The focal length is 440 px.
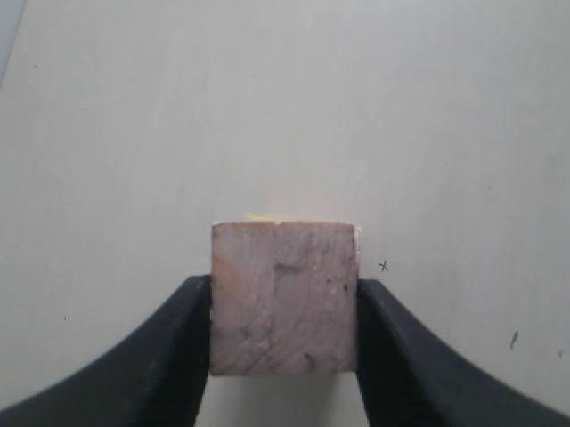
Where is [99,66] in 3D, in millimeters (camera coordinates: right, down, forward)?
(-173, -120, 415)

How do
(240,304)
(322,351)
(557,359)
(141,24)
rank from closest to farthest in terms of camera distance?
(322,351)
(240,304)
(557,359)
(141,24)

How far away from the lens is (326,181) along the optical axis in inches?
14.40

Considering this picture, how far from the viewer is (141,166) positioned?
38.9 centimetres

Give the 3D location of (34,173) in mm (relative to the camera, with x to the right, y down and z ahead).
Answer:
(-226, -18, 401)

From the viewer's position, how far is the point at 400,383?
8.6cm

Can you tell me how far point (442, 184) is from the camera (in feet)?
1.161

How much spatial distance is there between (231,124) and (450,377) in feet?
1.092

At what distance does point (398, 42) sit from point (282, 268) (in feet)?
1.059

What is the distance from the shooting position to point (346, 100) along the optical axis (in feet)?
1.241

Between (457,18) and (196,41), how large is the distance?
23.2cm

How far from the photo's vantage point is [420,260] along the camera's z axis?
34.4 cm

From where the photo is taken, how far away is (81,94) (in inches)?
16.20

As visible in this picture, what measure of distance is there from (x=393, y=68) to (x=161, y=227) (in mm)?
241

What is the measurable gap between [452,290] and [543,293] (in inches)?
2.54

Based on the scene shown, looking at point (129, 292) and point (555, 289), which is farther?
point (129, 292)

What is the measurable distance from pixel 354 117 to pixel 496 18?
14.8 cm

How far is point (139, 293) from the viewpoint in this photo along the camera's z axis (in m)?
0.366

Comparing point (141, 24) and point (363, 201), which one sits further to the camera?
point (141, 24)

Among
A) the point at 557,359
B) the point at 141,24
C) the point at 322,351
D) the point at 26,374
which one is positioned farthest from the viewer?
the point at 141,24

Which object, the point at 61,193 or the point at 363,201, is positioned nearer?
the point at 363,201

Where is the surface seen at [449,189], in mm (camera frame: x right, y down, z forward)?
(133, -3, 352)

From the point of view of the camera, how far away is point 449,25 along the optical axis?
38.1 centimetres
